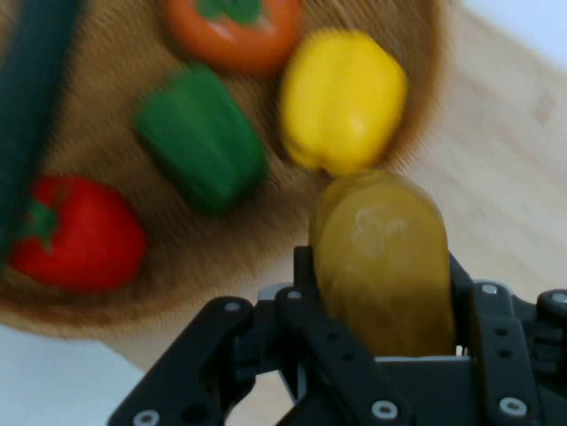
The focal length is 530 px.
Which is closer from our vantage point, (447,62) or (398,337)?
(398,337)

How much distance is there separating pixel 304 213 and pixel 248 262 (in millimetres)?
53

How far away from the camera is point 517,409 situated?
95mm

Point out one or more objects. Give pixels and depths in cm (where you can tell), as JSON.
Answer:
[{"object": "yellow-brown potato", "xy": [384, 265], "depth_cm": 15.7}, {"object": "yellow pepper", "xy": [344, 97], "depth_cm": 33.5}, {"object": "long dark green cucumber", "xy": [27, 106]}, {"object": "green leafy cap", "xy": [232, 9]}, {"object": "green pepper", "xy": [199, 147], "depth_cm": 33.0}, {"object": "red pepper", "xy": [77, 233], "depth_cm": 31.2}]

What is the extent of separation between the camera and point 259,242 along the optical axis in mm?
349

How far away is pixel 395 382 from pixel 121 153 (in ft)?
1.04

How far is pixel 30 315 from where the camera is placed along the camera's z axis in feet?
1.02

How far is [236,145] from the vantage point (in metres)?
0.33

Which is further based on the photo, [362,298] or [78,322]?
[78,322]

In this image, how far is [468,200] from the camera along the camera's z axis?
0.39 m

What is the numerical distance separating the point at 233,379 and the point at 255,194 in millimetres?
246

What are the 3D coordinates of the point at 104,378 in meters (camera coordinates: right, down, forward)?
(-0.120, 0.111, 0.362)

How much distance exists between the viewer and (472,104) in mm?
407

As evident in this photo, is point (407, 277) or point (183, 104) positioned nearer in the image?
point (407, 277)

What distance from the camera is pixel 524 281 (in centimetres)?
38.4

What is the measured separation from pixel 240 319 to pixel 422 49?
28.4cm

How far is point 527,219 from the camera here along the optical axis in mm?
392

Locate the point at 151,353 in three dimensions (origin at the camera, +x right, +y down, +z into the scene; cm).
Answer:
(-9.0, 9.6, 36.6)
